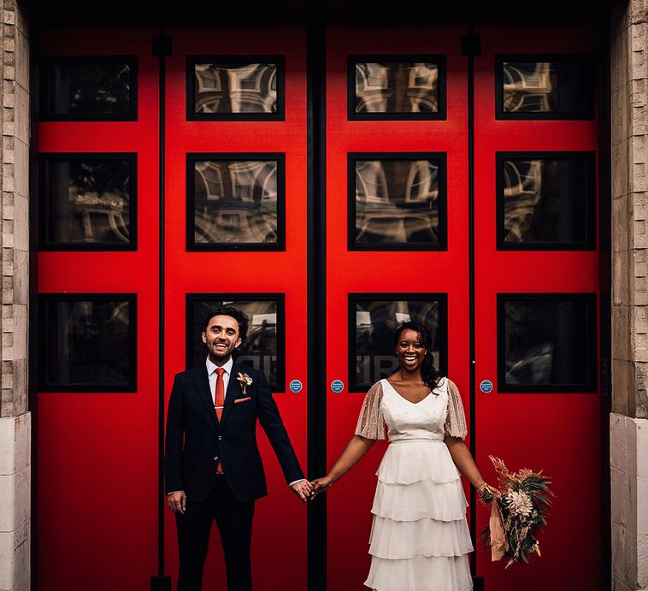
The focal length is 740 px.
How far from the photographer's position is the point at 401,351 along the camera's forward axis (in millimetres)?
4250

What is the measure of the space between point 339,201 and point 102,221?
1.61 metres

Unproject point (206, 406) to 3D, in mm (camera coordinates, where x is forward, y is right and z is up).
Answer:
(4197, -663, -627)

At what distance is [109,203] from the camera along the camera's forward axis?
5019 millimetres

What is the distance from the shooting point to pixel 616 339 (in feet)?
15.4

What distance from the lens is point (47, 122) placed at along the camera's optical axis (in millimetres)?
5000

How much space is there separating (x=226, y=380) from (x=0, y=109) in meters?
2.16

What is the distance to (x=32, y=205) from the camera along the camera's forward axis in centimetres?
487

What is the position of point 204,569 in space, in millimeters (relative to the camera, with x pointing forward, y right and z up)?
(4902, -786, -1803)

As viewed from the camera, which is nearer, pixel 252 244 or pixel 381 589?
pixel 381 589

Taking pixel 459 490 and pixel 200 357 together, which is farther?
pixel 200 357

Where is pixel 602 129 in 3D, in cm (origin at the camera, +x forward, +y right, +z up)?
(491, 183, 109)

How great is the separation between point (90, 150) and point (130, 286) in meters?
0.96

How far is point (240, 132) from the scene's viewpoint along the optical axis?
198 inches

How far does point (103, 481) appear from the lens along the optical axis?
4.94 metres

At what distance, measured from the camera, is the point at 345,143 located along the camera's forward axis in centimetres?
501

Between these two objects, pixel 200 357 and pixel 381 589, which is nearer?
pixel 381 589

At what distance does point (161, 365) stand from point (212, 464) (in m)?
1.05

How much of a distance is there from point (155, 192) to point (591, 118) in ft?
9.72

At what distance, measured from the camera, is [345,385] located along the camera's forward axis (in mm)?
4933

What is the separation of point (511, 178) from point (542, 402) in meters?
1.51
